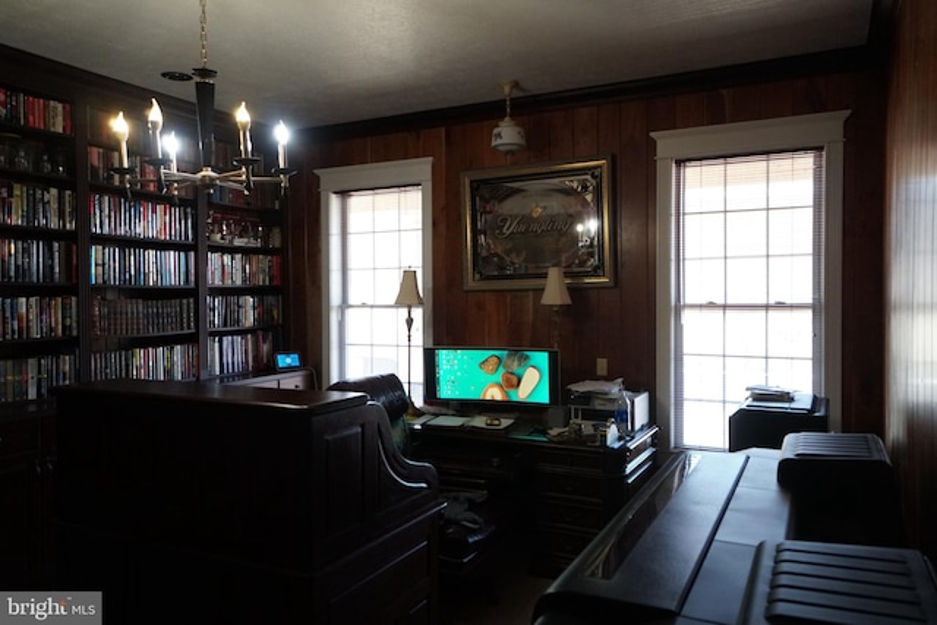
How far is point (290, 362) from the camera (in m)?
4.816
